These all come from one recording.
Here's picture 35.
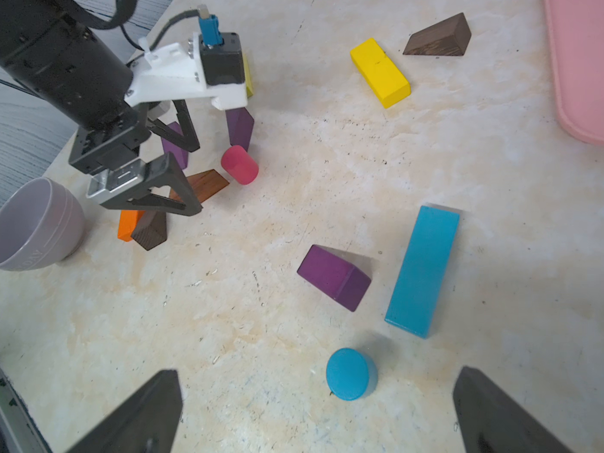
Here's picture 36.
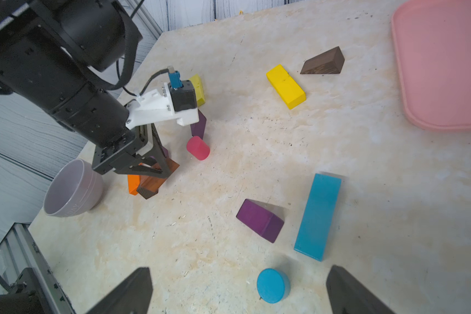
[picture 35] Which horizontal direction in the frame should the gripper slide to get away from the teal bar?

left

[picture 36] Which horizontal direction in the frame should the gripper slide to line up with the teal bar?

right

